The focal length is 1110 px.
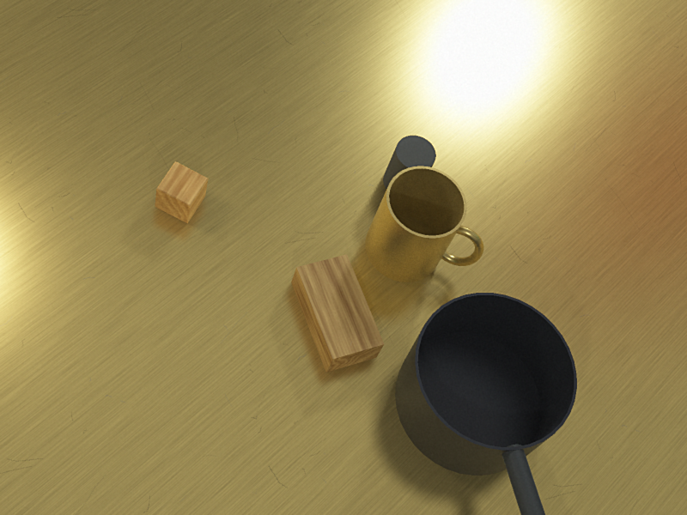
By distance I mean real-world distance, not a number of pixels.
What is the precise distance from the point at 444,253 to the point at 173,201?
0.305m

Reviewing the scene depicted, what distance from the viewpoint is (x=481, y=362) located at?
1223 millimetres

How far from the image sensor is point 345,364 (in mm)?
1186

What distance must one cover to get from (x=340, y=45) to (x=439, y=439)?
21.08 inches

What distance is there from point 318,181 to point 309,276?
0.149 m

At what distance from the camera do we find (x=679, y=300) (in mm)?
1316

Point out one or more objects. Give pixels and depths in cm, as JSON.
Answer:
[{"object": "mug", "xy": [422, 213], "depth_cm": 127.8}, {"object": "pot", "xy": [487, 389], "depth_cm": 120.9}, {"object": "cube", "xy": [181, 192], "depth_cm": 120.4}, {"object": "block", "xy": [337, 312], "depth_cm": 117.9}]

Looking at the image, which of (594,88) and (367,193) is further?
(594,88)

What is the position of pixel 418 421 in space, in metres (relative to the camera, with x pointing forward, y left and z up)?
(1.127, -0.076, -0.166)

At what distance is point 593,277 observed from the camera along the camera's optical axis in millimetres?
1307

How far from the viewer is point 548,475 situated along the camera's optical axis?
1.181m

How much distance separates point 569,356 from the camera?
1143 mm

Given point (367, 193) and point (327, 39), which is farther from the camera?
point (327, 39)

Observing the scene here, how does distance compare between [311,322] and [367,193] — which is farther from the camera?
[367,193]

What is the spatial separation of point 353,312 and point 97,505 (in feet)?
1.066

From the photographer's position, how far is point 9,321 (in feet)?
3.750

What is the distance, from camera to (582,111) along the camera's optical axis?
1420 mm

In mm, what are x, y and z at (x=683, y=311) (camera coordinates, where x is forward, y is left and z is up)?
(1310, -399, -63)
